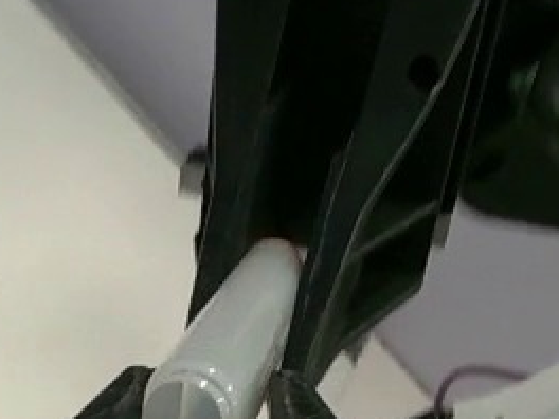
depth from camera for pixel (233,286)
Approximately 6.3 inches.
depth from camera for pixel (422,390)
Approximately 34.9 inches.
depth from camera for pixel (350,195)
Approximately 6.9 inches.
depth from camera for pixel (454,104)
Approximately 8.0 inches.
